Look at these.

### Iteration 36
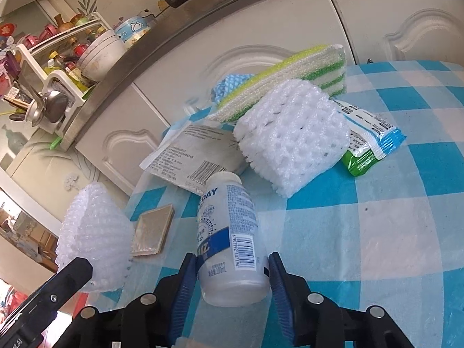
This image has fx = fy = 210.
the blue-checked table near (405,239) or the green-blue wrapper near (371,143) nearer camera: the blue-checked table

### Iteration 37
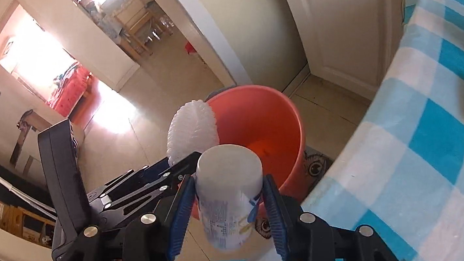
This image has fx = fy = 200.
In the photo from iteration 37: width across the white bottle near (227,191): 1.3 inches
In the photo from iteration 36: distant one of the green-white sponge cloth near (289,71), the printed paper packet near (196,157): the printed paper packet
